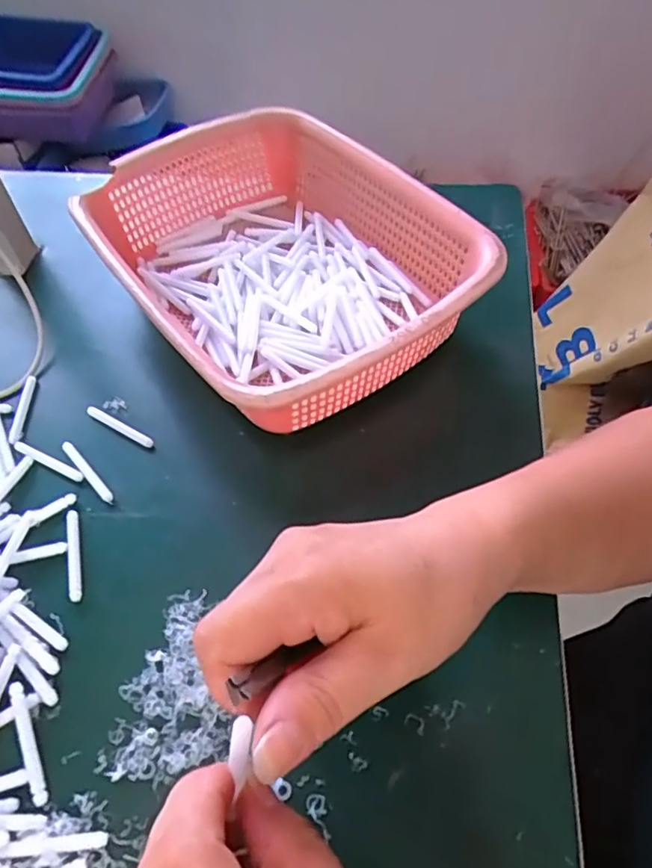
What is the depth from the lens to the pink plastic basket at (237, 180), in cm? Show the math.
Edge pixels: (192, 127), (399, 377)
Real span parallel to the image plane ≈ 24.5 cm
Apparent span = √((399 - 192)² + (377 - 127)²) = 325 px
Focal length ≈ 580 px
Distance from the camera = focal length · real span / apparent span = 580 · 24.5 / 325 = 43.7 cm
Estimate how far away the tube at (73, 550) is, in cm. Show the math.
Edge pixels: (72, 509), (75, 602)
Real span parallel to the image plane ≈ 5.7 cm
Apparent span = √((75 - 72)² + (602 - 509)²) = 93 px
Distance from the camera = focal length · real span / apparent span = 580 · 5.7 / 93 = 35.5 cm
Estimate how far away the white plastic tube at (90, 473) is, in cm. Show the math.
Edge pixels: (63, 442), (113, 504)
Real span parallel to the image plane ≈ 5.3 cm
Apparent span = √((113 - 63)² + (504 - 442)²) = 80 px
Distance from the camera = focal length · real span / apparent span = 580 · 5.3 / 80 = 38.4 cm
